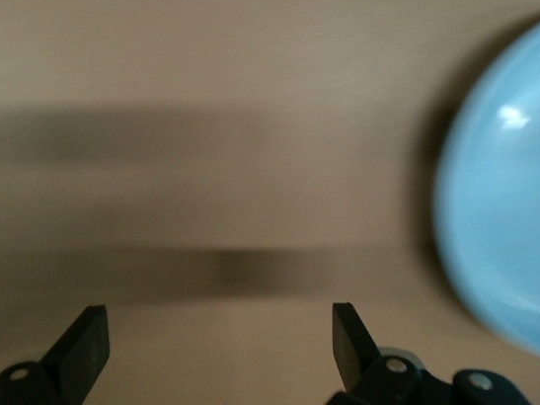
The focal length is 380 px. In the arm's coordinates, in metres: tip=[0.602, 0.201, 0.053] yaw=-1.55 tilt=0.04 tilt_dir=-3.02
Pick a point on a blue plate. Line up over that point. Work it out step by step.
Blue plate: pixel (497, 190)
Where the gripper would land: (225, 257)
Gap right in the image ≈ 0.155 m
Gap up in the image ≈ 0.039 m
Image right, in the arm's axes = (cos(yaw), sin(yaw)) = (cos(-1.55), sin(-1.55)) = (0.021, -1.000)
Image up, in the arm's axes = (-sin(yaw), cos(yaw)) = (1.000, 0.021)
Move = gap right × image right + gap up × image up = 0.155 × (0.021, -1.000) + 0.039 × (1.000, 0.021) = (0.042, -0.154) m
Goal = tip + move = (0.602, 0.201) + (0.042, -0.154) = (0.644, 0.047) m
Distance to move = √(0.042² + (-0.154)²) = 0.160 m
Lined up already (within 0.02 m)? 0.160 ≥ 0.02, so no
